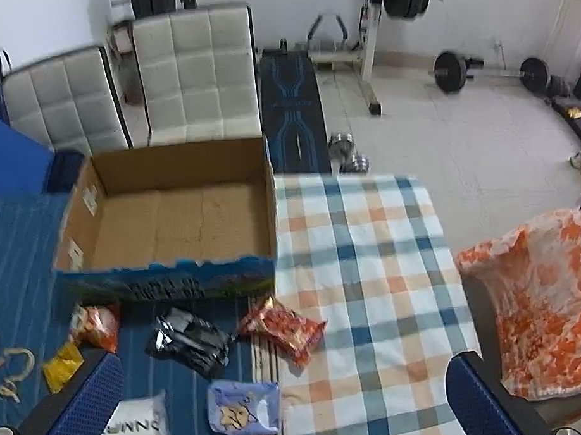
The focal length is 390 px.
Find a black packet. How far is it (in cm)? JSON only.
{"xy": [190, 339], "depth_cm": 54.2}
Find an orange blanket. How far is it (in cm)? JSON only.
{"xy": [562, 306], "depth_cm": 56.8}
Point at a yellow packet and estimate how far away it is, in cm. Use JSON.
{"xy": [63, 366], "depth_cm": 48.6}
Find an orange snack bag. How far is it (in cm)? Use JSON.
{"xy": [95, 323], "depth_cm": 52.3}
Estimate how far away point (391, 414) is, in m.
0.487
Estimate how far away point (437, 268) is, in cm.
62.1
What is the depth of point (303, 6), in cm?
193.1
